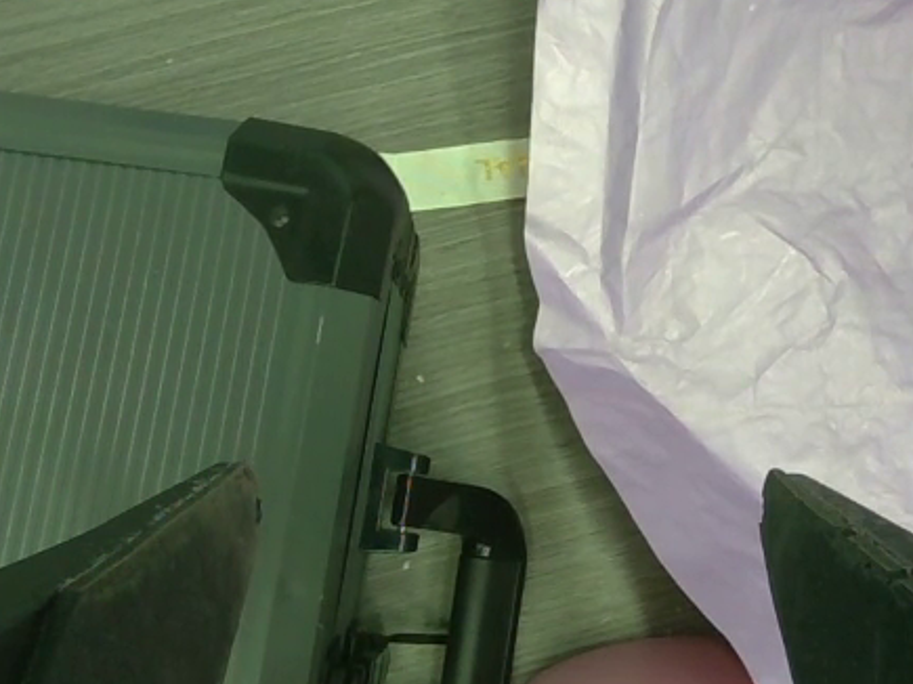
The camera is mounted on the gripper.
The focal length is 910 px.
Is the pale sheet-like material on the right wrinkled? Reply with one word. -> Yes
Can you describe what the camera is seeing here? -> A ridged, grey-green case with a black corner piece and a black handle lies on the left, on a surface with a streaky grain. A crumpled, pale lavender sheet or bag covers the right side, and a light strip of tape with faint writing shows between them. Part of a rounded reddish object peeks in at the bottom, and two dark gripper fingers reach in from the lower corners.
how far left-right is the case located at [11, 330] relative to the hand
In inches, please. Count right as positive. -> -5.6
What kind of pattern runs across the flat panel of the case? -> Thin parallel ridges
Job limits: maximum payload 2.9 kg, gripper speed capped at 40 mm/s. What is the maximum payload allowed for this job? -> The maximum payload is 2.9 kg.
